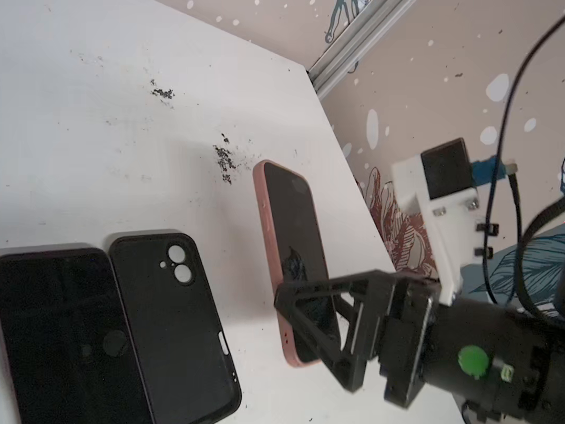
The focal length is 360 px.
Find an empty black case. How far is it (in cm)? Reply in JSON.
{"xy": [173, 333], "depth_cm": 28.2}
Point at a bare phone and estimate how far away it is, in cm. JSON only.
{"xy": [73, 359], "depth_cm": 22.8}
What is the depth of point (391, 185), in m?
0.64
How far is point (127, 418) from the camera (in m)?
0.24
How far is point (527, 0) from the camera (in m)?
0.48
